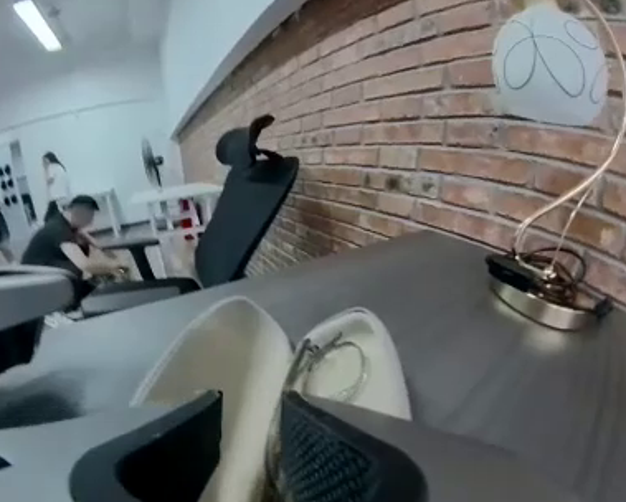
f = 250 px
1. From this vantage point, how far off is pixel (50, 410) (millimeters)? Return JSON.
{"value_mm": 106}
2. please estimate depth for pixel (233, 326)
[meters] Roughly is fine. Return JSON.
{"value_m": 0.16}
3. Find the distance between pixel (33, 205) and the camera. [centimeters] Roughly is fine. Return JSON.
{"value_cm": 244}
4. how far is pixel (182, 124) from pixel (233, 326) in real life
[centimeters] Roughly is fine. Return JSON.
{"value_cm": 330}
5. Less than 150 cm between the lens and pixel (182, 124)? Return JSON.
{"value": false}
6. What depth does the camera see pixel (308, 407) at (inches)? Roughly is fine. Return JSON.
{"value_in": 3}
